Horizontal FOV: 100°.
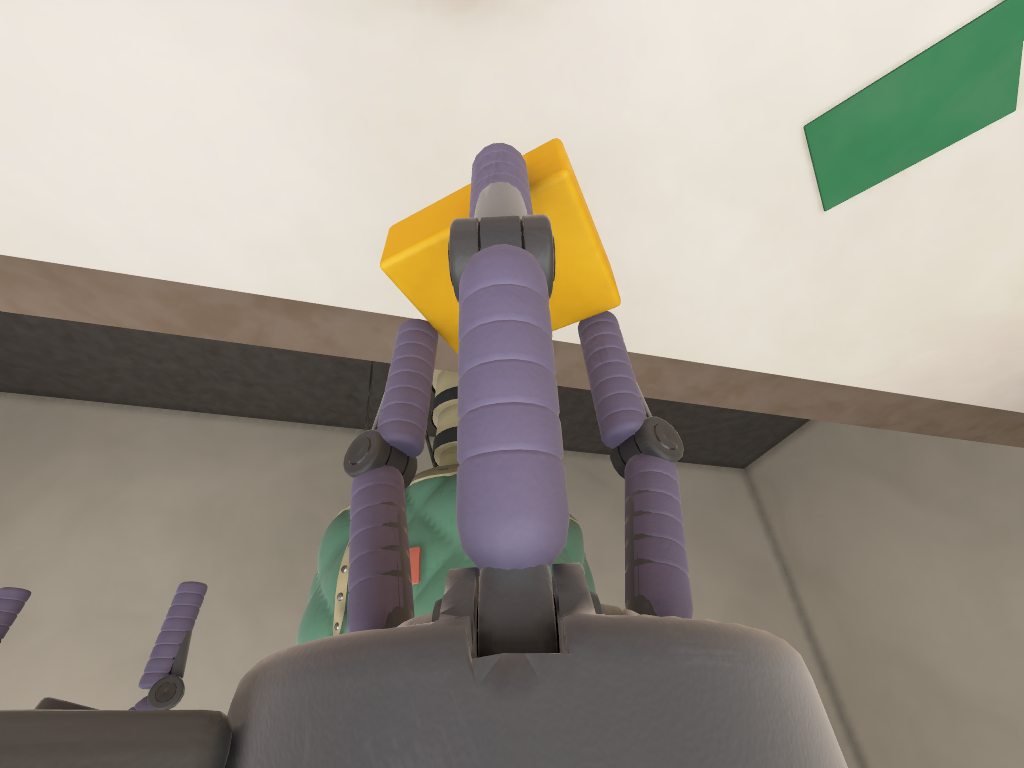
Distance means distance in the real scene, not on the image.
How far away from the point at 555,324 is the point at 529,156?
51mm

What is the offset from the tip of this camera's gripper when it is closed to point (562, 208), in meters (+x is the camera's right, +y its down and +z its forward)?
(0.015, -0.023, -0.017)

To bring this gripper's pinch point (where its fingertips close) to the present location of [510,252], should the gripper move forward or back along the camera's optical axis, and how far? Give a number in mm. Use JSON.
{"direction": "back", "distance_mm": 68}

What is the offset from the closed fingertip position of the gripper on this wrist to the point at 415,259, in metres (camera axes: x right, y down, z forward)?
(-0.026, -0.013, -0.006)

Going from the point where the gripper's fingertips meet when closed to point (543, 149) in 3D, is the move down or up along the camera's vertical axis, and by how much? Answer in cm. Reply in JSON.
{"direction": "up", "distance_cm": 4.1}

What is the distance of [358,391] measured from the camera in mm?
1653

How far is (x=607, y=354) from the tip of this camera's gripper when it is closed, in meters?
0.034

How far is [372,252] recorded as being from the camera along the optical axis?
320 millimetres

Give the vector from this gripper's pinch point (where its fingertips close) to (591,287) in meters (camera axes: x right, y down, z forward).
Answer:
(0.026, -0.007, 0.004)

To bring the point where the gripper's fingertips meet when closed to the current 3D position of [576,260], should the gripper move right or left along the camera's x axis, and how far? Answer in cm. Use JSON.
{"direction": "right", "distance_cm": 2.1}

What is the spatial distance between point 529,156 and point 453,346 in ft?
0.213

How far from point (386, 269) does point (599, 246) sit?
0.062m

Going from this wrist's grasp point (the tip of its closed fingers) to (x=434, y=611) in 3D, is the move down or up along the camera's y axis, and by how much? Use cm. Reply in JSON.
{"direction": "down", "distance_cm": 4.9}

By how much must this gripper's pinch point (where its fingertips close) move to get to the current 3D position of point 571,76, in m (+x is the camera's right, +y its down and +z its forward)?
(0.034, -0.145, 0.106)

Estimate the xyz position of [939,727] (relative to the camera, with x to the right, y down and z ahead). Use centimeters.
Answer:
(129.2, 103.8, 130.6)

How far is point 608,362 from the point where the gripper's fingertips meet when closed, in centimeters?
3.5

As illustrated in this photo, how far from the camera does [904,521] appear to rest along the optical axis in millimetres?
1469

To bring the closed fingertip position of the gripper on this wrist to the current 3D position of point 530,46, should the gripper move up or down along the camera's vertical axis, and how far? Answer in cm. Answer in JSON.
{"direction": "up", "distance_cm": 15.3}

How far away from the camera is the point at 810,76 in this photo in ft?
0.784

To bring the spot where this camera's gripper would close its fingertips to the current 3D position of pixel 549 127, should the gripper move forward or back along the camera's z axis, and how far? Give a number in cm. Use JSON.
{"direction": "forward", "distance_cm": 12.6}
